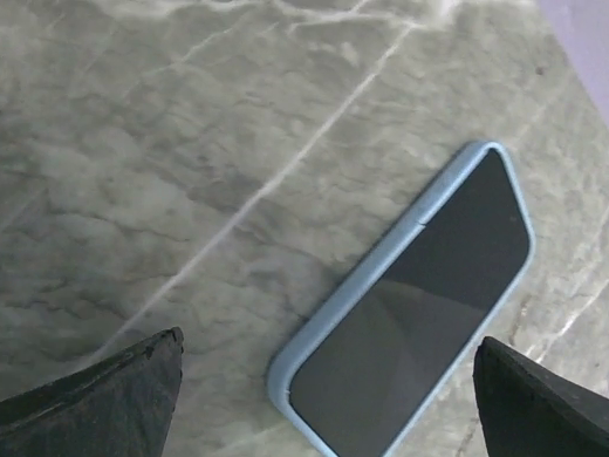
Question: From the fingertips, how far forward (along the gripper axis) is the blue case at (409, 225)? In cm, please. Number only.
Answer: 6.5

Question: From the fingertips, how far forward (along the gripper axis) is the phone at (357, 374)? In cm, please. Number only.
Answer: 1.8

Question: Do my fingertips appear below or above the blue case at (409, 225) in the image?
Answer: below

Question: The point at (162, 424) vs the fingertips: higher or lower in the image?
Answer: lower

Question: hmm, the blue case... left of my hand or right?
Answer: right

